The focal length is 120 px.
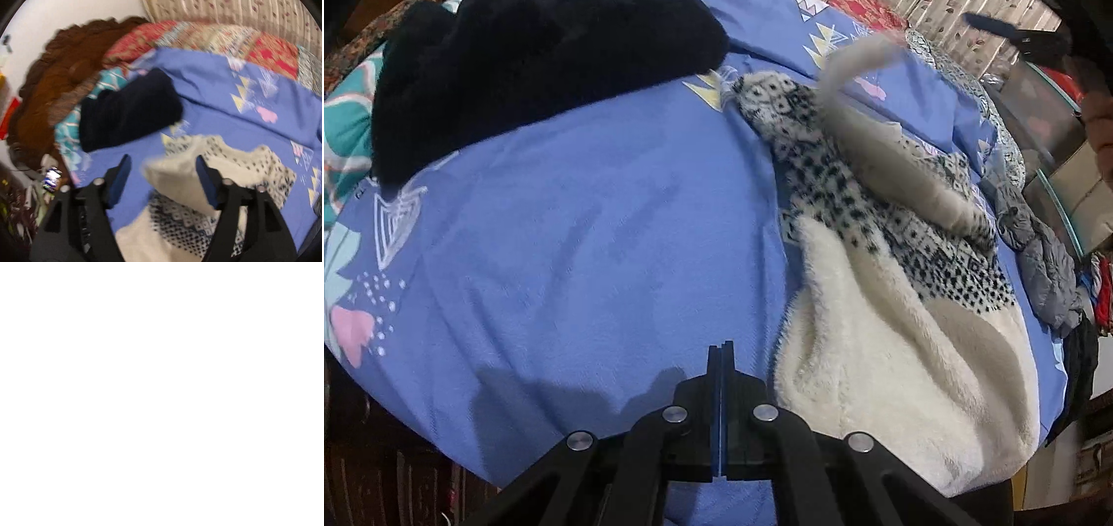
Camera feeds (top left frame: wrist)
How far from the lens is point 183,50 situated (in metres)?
0.480

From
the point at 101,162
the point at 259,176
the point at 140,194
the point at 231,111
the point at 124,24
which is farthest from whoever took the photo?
the point at 124,24

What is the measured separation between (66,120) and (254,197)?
0.697m

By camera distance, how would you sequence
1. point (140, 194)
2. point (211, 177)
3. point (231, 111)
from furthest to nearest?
point (231, 111)
point (140, 194)
point (211, 177)

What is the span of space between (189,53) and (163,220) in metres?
0.601

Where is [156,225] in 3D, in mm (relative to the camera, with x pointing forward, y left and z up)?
(233, 16, -235)

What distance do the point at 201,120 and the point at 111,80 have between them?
0.502 m

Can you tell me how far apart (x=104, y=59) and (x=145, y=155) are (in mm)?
726

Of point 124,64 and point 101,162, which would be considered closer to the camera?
point 101,162

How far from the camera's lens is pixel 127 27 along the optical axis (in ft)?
2.666

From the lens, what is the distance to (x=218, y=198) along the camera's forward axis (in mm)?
64

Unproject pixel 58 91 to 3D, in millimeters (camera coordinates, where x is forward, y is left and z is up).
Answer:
(618, 730, 253)

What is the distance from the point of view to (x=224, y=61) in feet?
1.259

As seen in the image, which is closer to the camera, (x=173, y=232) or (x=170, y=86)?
(x=173, y=232)

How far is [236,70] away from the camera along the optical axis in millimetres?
361

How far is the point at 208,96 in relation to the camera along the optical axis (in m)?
0.424

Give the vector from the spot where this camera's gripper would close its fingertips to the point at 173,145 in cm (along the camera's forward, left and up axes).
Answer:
(20.5, -2.9, -1.2)

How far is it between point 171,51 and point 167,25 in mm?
255

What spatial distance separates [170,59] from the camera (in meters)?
0.513

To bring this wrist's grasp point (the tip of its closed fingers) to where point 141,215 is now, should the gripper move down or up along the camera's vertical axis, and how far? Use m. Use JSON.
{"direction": "down", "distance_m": 0.187}

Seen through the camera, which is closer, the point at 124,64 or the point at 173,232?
the point at 173,232

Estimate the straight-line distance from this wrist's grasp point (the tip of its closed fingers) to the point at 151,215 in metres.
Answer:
0.219

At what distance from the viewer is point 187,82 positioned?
47.6 cm

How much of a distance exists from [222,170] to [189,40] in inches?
21.18

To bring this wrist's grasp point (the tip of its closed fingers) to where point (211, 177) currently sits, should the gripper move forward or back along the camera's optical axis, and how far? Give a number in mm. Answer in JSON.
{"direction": "back", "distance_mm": 48}

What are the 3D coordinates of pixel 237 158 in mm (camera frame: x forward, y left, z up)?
(278, -197, -81)

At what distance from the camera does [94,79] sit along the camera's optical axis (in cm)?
56.2
